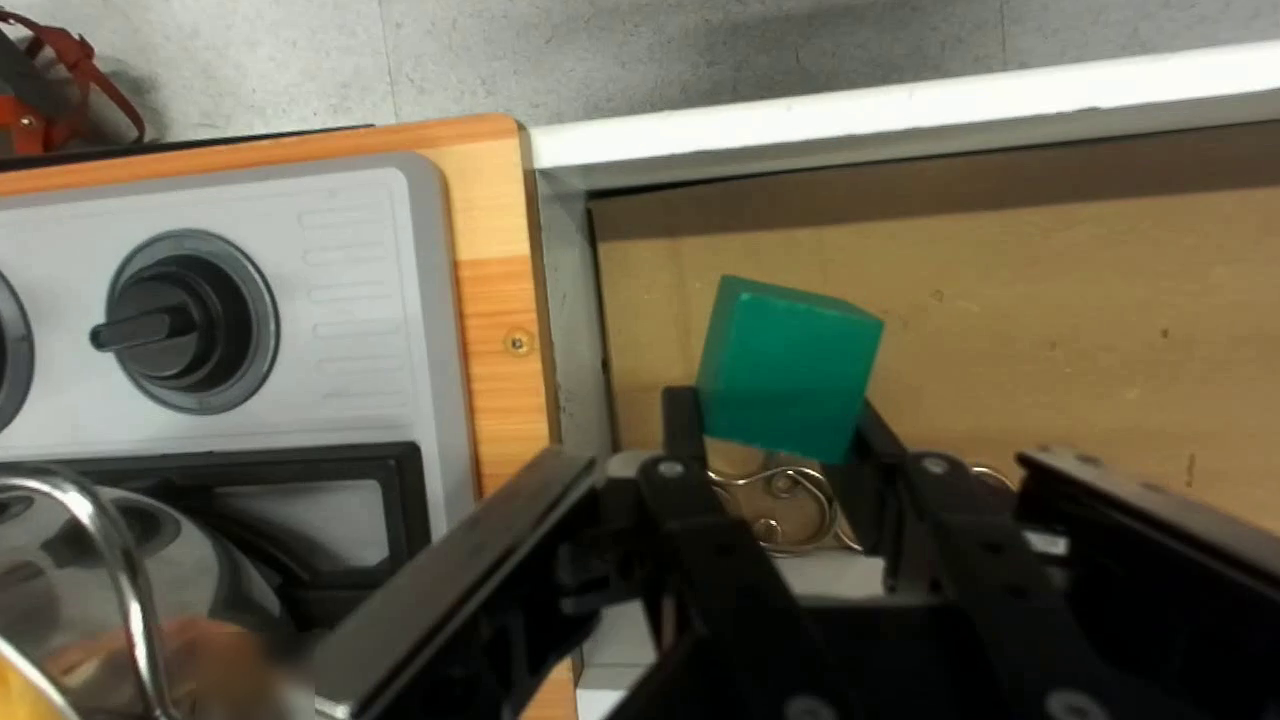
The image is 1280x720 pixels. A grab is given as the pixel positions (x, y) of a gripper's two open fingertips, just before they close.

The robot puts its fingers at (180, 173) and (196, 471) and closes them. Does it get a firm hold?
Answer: Yes

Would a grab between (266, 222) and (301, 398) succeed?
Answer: No

